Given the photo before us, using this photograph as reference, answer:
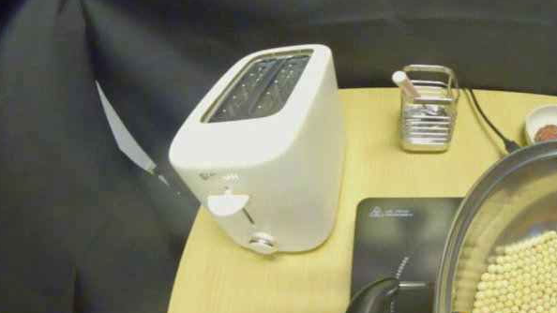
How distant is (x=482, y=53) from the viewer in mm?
437

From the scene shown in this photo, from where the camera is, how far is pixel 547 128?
349 millimetres

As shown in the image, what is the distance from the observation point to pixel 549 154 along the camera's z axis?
0.471ft

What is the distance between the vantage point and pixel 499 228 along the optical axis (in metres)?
0.16

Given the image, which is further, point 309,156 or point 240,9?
point 240,9

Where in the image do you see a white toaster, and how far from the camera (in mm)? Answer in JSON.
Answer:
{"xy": [263, 151], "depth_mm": 239}

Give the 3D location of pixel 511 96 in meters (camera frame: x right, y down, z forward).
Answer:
(0.445, -0.156, 0.454)

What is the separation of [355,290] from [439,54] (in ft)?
1.58

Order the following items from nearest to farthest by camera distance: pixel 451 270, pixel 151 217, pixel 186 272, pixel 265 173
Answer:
1. pixel 451 270
2. pixel 265 173
3. pixel 186 272
4. pixel 151 217

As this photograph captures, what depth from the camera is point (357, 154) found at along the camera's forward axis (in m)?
0.45

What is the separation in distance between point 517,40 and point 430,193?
0.39m

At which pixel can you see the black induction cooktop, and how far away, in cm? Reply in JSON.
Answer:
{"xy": [399, 221], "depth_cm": 27.9}

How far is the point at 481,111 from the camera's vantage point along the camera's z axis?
42.8cm

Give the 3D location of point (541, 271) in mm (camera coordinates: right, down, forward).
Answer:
(187, 98, 141)

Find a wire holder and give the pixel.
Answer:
[429,108]

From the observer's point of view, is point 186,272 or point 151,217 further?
point 151,217

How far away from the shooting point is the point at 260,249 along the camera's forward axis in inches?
12.63

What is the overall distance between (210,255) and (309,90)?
270 millimetres

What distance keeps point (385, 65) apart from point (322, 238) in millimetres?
393

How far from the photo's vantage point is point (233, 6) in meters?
0.50
